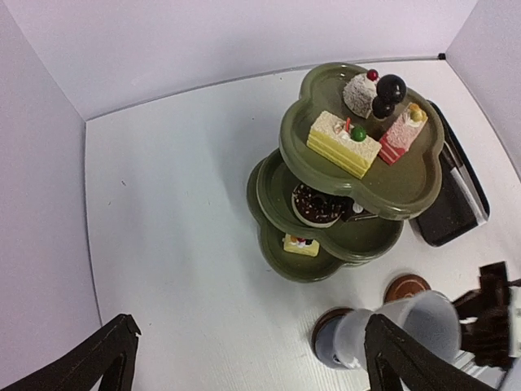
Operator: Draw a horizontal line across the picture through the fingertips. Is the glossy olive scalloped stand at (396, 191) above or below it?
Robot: above
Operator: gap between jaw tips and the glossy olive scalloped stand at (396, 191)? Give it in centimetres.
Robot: 21.6 cm
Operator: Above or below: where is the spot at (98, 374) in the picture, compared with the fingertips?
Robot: below
